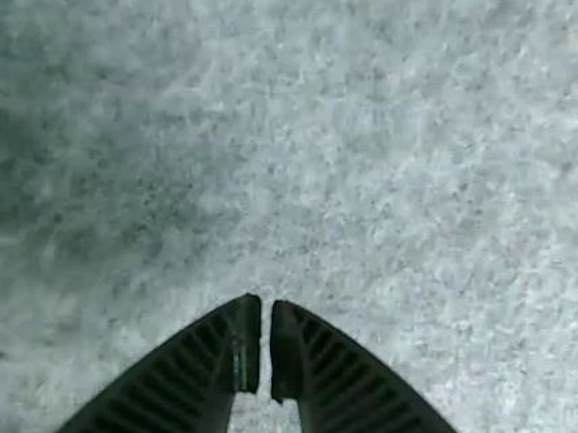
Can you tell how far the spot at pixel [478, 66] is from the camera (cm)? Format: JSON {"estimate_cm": 15.1}
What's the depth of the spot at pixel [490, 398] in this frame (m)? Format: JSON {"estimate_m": 0.163}
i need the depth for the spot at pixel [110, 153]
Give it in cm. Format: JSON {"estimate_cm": 15.4}
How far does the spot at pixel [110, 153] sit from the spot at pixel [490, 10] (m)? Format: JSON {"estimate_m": 0.101}
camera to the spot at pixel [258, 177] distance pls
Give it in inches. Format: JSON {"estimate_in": 6.1}
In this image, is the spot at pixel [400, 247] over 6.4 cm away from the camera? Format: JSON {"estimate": true}
